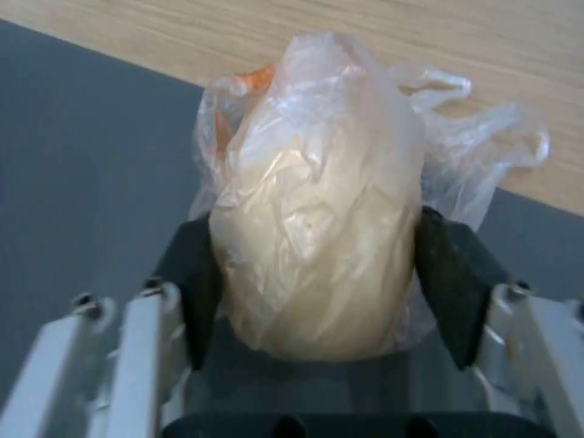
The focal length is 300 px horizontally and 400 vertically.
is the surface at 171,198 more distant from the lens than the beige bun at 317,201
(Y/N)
Y
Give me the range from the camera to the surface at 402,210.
approx. 9.6 centimeters
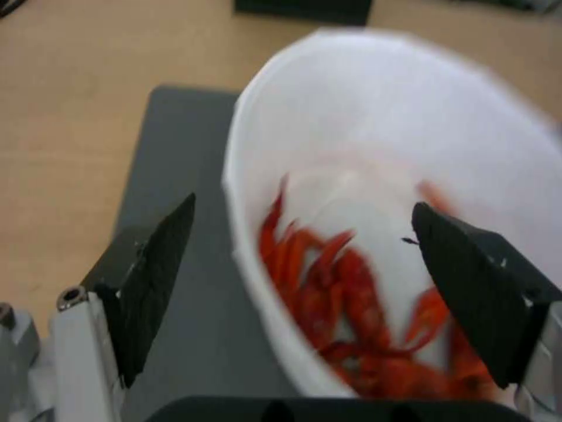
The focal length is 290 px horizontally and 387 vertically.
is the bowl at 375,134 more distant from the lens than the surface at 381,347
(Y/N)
Y
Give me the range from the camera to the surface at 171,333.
approx. 19.5 centimeters
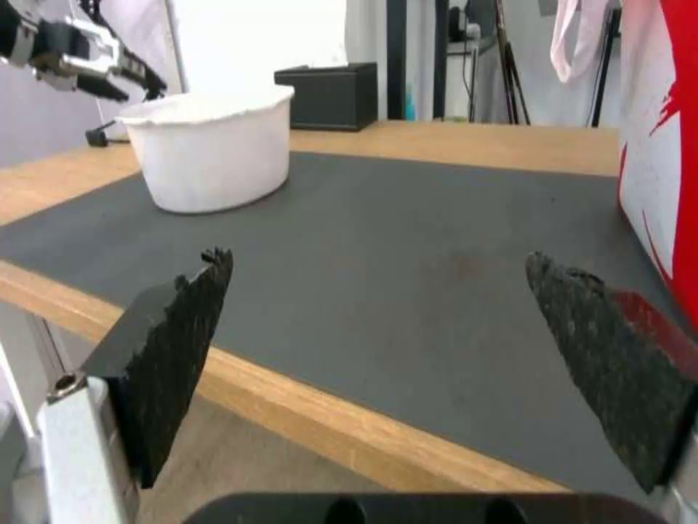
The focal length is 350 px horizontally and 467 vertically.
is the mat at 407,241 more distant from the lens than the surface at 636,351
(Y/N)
Y
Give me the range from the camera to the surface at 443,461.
approx. 18.4 centimeters
